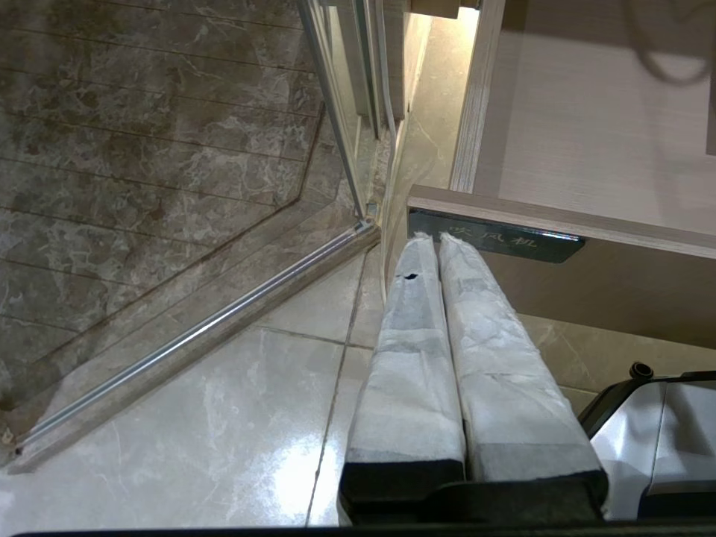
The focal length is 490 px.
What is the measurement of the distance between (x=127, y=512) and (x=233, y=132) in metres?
0.57

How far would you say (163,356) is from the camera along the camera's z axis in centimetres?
67.9

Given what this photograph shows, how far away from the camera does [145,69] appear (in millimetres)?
840

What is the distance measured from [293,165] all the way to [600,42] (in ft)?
1.48

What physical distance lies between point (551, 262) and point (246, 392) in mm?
517

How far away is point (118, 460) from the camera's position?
0.69 m

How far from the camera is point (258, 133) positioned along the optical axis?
786 mm

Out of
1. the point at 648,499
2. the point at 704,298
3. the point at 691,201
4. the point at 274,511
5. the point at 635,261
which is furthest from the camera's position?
the point at 274,511

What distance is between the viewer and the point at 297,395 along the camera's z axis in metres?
0.69

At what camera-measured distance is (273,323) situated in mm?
721

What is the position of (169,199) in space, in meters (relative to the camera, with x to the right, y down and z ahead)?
(-0.285, -0.104, 0.768)

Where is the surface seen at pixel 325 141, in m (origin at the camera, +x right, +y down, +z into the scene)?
(-0.047, -0.189, 0.739)

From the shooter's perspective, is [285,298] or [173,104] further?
[173,104]

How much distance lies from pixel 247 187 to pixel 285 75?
20.4 centimetres

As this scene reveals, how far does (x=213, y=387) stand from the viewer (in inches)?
27.79

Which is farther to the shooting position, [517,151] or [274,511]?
[274,511]

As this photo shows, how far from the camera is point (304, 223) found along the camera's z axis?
726 millimetres

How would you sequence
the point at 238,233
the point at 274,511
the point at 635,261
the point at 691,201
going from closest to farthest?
the point at 635,261, the point at 691,201, the point at 274,511, the point at 238,233

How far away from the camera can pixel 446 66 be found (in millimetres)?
809

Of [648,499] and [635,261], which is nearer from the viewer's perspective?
[635,261]

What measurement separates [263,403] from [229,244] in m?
0.24

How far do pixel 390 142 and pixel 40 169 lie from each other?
0.55m

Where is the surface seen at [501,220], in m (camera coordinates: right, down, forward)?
(0.078, -0.026, 0.260)
